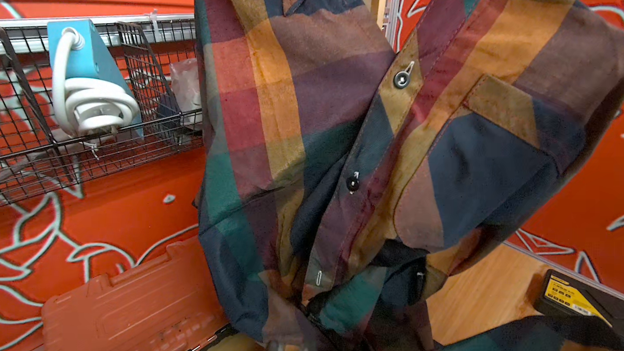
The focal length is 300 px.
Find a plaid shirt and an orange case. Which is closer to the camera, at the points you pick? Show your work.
Plaid shirt: at (382, 161), depth ~ 24.5 cm
Orange case: at (129, 325), depth ~ 40.3 cm
Comparison: 24.5 < 40.3
Closer to the camera: plaid shirt
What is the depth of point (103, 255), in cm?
48.1
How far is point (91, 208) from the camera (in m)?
0.447
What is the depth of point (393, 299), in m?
0.327
